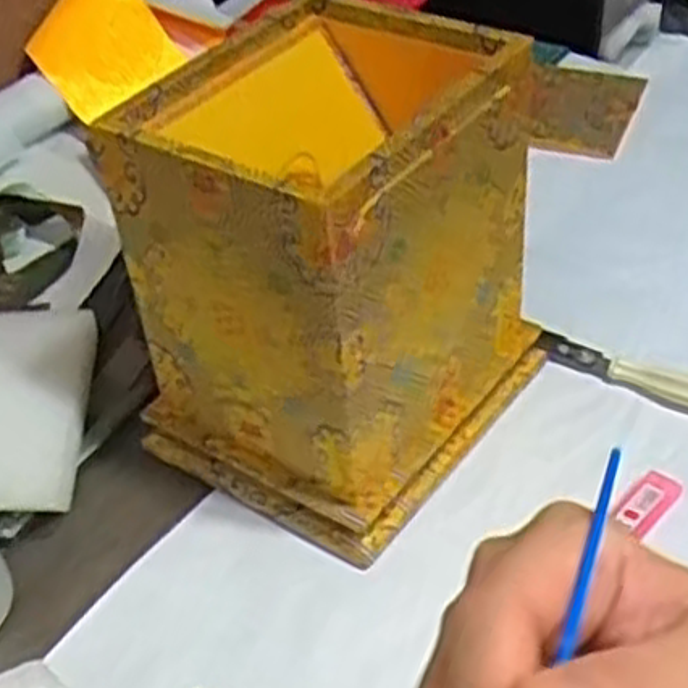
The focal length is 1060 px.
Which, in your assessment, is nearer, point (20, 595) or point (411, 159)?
point (411, 159)

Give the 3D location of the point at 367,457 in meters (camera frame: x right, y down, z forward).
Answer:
(0.012, 0.059, 0.546)

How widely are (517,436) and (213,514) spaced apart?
184 millimetres

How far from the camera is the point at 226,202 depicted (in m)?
0.478

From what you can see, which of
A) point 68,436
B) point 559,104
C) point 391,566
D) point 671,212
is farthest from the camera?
point 559,104

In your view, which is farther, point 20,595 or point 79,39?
point 79,39

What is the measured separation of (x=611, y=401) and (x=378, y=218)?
0.814ft

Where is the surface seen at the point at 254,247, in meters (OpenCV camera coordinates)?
(-0.041, -0.044, 0.484)

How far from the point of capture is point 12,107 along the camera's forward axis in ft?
3.023

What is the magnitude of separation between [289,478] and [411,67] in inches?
9.23

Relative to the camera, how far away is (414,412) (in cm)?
57.9

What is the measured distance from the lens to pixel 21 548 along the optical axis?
59.7cm

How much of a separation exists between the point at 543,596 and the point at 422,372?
0.347 metres

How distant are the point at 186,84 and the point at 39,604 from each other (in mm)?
286

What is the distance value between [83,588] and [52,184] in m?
0.488

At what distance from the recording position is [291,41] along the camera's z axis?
587 mm

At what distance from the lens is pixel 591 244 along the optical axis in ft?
2.465

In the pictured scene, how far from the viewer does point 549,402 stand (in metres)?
0.646

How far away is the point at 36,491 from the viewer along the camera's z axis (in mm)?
588

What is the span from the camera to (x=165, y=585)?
22.17 inches

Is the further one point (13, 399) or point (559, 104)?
point (559, 104)

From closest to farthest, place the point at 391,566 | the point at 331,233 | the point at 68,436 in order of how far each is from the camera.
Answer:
the point at 331,233
the point at 391,566
the point at 68,436

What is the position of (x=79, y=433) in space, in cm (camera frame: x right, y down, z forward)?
(-15.8, 5.4, 63.0)
